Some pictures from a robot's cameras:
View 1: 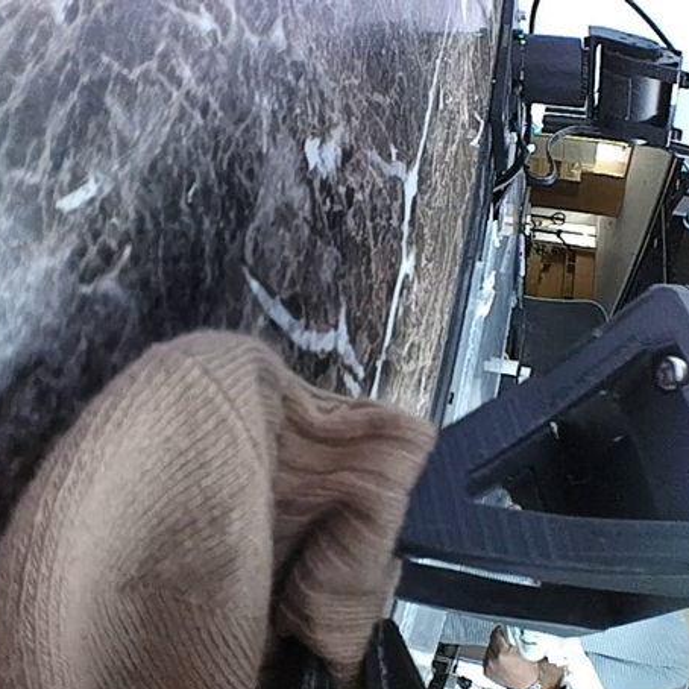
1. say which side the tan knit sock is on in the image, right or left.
left
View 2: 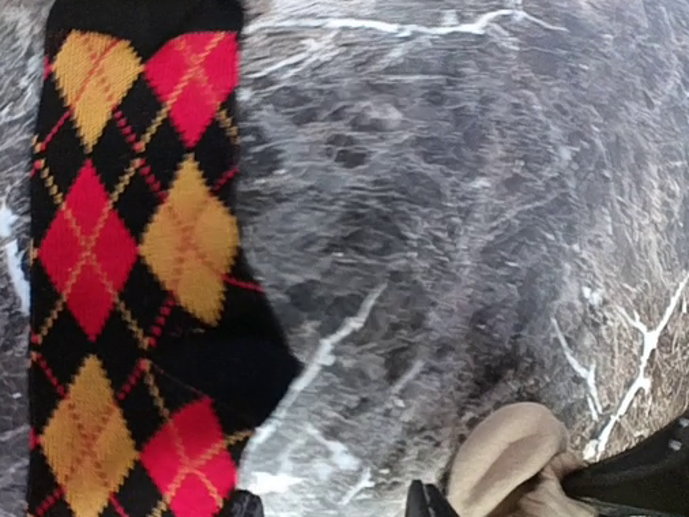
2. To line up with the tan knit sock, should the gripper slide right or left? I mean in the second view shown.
right
